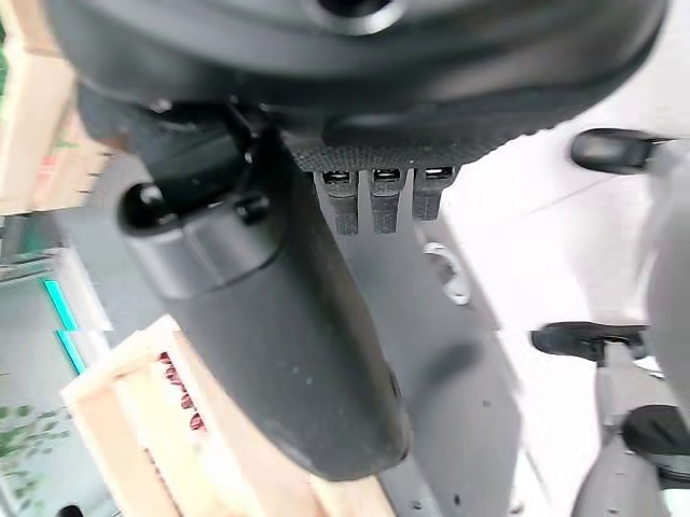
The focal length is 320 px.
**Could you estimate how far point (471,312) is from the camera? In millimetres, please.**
It's roughly 695 millimetres from the lens.

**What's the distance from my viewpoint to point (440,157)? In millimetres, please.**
Roughly 80 millimetres.

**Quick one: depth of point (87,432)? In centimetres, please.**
Estimated at 53.9 centimetres.

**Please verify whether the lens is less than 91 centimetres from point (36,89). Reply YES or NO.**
YES.

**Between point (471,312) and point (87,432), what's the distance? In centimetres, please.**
My estimate is 73.5 centimetres.

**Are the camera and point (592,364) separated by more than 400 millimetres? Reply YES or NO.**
YES.

